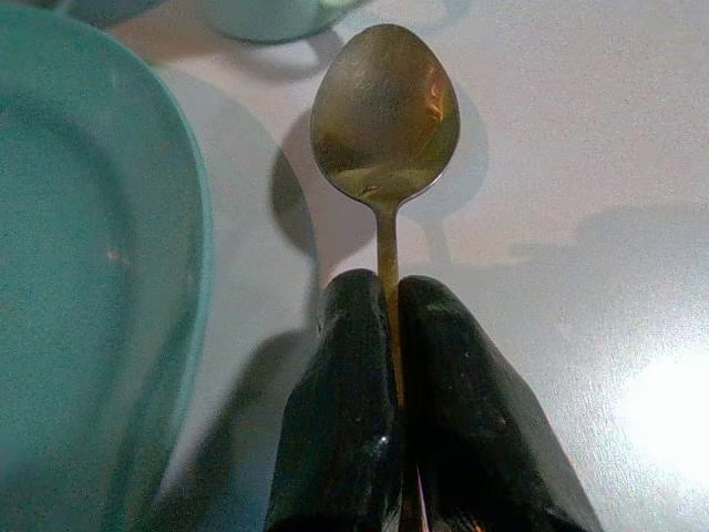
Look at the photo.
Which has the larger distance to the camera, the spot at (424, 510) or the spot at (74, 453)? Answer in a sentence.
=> I think the spot at (74, 453).
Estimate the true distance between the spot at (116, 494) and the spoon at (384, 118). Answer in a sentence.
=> I'd say 0.106 meters.
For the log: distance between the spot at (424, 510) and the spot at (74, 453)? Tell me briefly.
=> Around 0.081 meters.
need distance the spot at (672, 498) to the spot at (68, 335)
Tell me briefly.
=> Close to 0.146 meters.
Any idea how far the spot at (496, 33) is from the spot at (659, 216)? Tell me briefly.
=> Estimated: 0.081 meters.
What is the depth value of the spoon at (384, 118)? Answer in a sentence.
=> It's roughly 0.119 meters from the lens.
